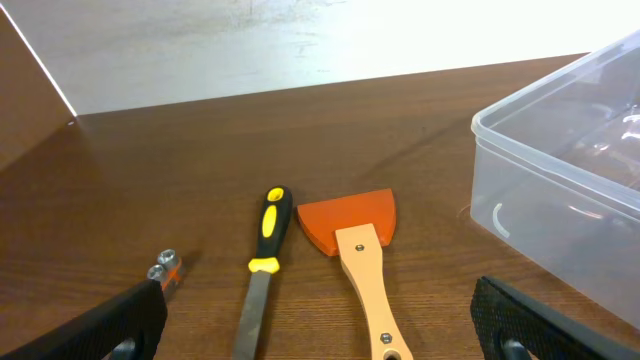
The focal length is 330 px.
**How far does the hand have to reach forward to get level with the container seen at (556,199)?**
About 11.0 centimetres, forward only.

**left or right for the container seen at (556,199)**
Right, judging by the image.

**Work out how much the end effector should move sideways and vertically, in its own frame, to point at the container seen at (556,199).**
You'd move 15.1 centimetres to the right and 2.9 centimetres down.

